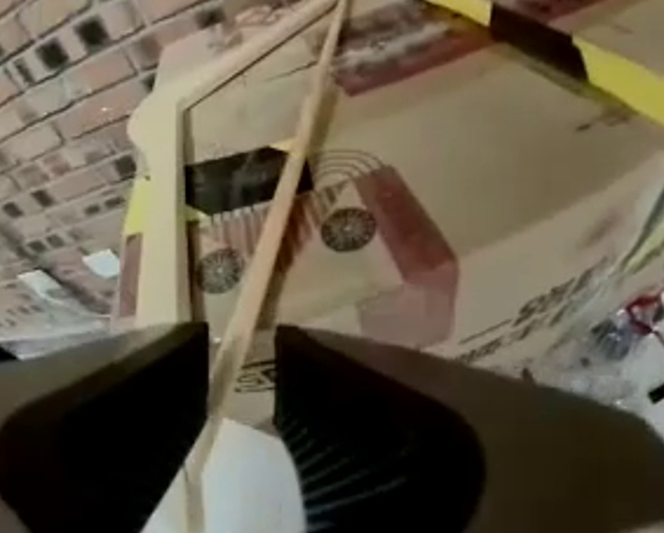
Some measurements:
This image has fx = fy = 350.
Tell me the distance between the bar @ (296,165) and the spot at (341,109). In m, please. Leave out the unit.
0.058
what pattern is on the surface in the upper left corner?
It has a brick-like pattern with some dark squares mixed in.
Which one is farther, camera-wise: the bar @ (296,165) or the spot at (301,90)?
spot at (301,90)
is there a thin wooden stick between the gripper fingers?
Yes, there is.
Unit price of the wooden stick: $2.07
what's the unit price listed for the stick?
$2.07
how far is it the spot at (118,130) to the spot at (498,66)
In m, please. Leave out the unit.
0.551
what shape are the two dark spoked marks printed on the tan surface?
They're round, like little wheels.
